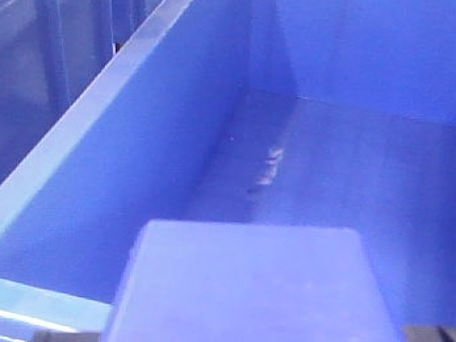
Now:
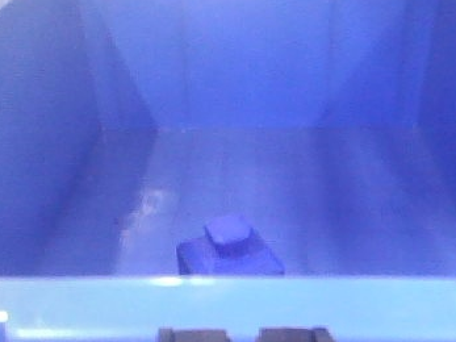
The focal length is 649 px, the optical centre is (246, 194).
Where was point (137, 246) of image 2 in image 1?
[266, 221]
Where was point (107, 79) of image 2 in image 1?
[262, 44]
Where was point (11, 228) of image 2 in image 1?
[168, 192]
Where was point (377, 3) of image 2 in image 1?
out of view
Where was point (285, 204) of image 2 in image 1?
[405, 206]
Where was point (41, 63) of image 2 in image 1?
[213, 40]
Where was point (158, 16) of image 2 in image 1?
out of view
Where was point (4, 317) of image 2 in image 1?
out of view
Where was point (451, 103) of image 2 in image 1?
out of view
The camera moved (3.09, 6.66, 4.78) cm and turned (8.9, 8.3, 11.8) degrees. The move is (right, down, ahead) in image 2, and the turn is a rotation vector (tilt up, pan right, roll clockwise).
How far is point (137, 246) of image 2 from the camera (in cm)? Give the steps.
In image 1: (266, 221)
Lens distortion: small
Without the rotation = (266, 221) rotated by (-8.9, -8.3, -11.8) degrees = (187, 328)
Disparity in y = 328 − 246 = 82 px
Pixels from centre = 328 − 194 = 134 px
Depth = (focal length × move down − pixels from centre × move ahead) ÷ disparity = (649 × 6.66 − 134 × 4.78) ÷ 82 = (4322.34 − 640.52) ÷ 82 = 3681.82 ÷ 82 = 44.9 cm
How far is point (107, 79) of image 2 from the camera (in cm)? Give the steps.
In image 1: (262, 44)
Lens distortion: small
Without the rotation = (262, 44) rotated by (-8.9, -8.3, -11.8) degrees = (148, 155)
Disparity in y = 155 − 79 = 76 px
Pixels from centre = 155 − 194 = -39 px
Depth = (focal length × move down − pixels from centre × move ahead) ÷ disparity = (649 × 6.66 − (-39) × 4.78) ÷ 76 = (4322.34 − (-186.42)) ÷ 76 = 4508.76 ÷ 76 = 59.3 cm
